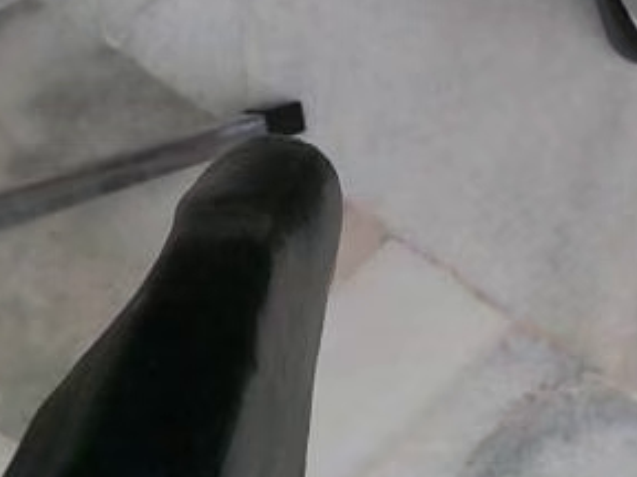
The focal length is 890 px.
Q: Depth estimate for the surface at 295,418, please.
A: 8.7cm
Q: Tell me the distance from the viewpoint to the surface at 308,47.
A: 57.4cm
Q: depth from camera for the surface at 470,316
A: 61.8cm
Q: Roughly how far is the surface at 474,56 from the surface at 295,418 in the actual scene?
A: 50.0cm
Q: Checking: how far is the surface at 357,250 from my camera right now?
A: 61.5cm
